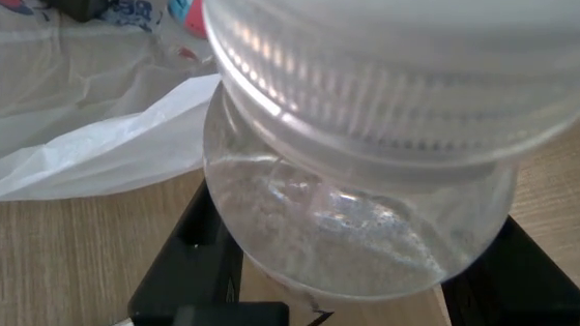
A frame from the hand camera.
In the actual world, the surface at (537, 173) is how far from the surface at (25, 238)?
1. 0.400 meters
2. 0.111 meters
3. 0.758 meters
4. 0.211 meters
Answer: 1. 0.400 meters
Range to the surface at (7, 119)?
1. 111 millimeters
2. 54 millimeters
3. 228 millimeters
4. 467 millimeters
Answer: 3. 228 millimeters
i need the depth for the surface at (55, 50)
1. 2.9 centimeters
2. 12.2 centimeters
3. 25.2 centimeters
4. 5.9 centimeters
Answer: 3. 25.2 centimeters
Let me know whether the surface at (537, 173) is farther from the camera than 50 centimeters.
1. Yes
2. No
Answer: 2. No
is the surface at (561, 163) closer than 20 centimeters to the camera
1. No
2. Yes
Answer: 1. No
